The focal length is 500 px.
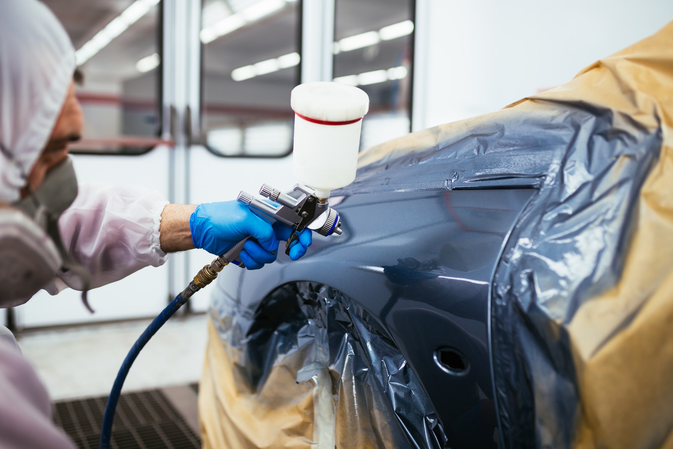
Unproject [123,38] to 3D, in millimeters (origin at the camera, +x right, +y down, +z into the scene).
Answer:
(-1741, -1520, 4125)

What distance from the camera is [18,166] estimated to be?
2.39 feet

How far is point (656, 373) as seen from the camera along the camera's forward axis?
0.67 m

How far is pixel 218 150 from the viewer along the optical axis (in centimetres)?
354

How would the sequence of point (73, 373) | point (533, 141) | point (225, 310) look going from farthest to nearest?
point (73, 373) > point (225, 310) > point (533, 141)

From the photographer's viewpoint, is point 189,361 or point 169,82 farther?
point 169,82

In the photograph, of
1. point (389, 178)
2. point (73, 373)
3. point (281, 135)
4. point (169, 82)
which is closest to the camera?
point (389, 178)

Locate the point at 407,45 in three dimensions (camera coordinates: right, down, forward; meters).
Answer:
(0.59, -1.49, 4.20)

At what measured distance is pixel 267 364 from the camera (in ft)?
4.42

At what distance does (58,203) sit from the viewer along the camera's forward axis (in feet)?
2.78

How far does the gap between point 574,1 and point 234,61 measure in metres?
16.3

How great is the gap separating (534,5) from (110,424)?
3.95 meters

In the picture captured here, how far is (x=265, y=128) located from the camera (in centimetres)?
845

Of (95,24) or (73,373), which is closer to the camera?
(73,373)

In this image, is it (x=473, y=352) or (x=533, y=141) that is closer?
(x=473, y=352)

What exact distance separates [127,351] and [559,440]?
2.79m

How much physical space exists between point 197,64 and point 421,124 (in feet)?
5.89

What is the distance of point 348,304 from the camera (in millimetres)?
1043

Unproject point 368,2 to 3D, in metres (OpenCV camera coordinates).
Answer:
(0.60, -4.15, 9.41)

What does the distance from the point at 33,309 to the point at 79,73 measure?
2769 mm

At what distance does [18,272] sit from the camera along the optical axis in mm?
753

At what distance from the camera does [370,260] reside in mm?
972

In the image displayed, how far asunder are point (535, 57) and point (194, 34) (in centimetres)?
255
